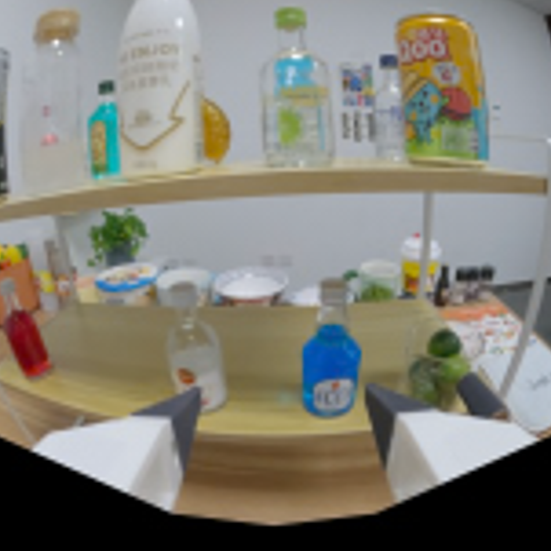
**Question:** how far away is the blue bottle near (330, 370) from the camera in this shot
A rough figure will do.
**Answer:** Approximately 20 cm

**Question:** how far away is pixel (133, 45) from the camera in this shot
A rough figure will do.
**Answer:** Approximately 13 cm

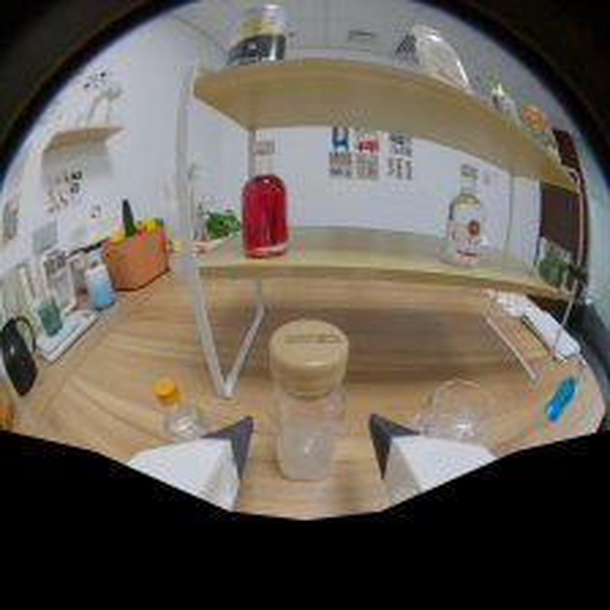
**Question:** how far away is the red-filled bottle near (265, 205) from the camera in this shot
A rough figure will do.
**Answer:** Approximately 17 cm

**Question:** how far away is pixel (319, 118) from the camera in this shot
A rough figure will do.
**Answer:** Approximately 23 cm

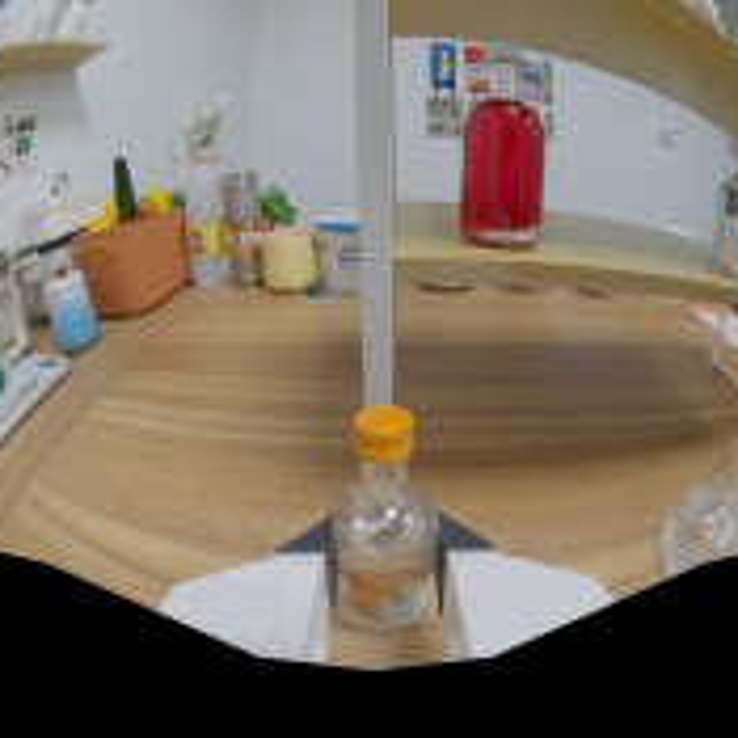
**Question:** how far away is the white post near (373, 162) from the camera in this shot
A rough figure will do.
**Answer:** Approximately 11 cm

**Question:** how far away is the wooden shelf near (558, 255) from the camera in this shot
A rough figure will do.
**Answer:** Approximately 14 cm

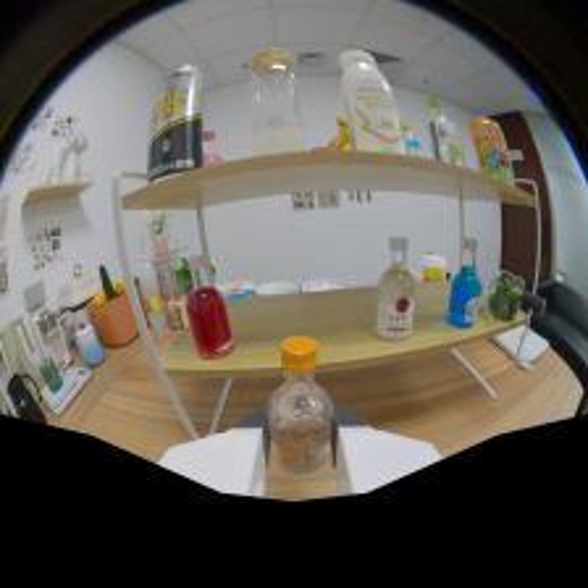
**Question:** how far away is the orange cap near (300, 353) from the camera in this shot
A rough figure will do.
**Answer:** Approximately 9 cm

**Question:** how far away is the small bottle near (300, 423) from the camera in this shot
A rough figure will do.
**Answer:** Approximately 10 cm

